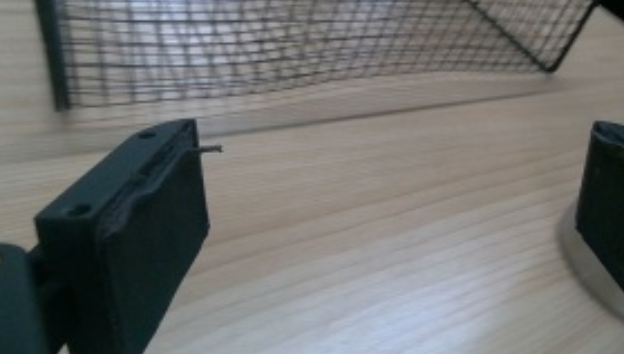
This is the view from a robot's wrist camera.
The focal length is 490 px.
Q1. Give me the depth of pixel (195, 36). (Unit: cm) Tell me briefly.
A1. The distance from the camera to pixel (195, 36) is 35.0 centimetres.

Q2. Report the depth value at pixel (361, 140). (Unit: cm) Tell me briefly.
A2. The estimated depth of pixel (361, 140) from the camera is 30.2 centimetres.

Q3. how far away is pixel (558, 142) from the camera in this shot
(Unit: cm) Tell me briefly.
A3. The depth of pixel (558, 142) is 33.6 centimetres.

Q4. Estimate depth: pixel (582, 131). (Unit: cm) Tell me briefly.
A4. From the viewpoint of this photo, pixel (582, 131) is 35.6 centimetres away.

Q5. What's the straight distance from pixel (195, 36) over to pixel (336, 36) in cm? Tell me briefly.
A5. The 3D distance between pixel (195, 36) and pixel (336, 36) comes to 10.8 centimetres.

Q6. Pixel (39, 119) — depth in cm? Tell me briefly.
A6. Seen from the camera, pixel (39, 119) lies at a depth of 27.4 centimetres.

